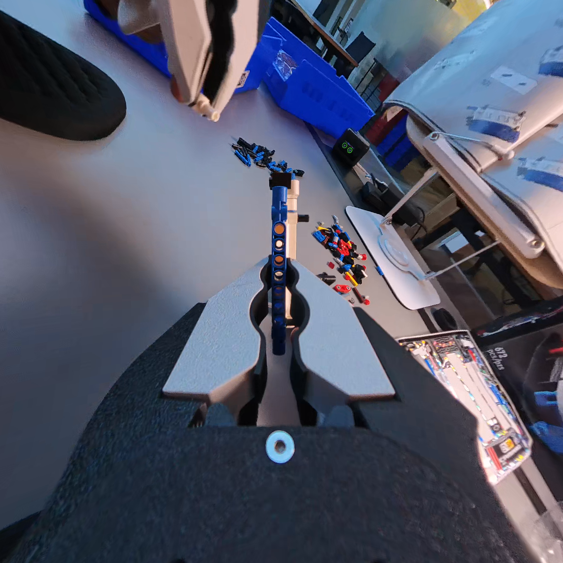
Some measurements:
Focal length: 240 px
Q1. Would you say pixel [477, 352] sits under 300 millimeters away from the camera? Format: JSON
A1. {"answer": false}

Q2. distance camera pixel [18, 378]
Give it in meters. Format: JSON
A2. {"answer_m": 0.117}

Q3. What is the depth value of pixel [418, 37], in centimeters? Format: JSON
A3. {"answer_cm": 373.3}

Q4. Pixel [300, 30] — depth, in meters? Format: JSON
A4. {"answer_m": 2.872}

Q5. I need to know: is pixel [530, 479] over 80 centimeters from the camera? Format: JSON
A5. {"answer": false}

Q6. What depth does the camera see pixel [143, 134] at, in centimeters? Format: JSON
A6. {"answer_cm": 26.1}

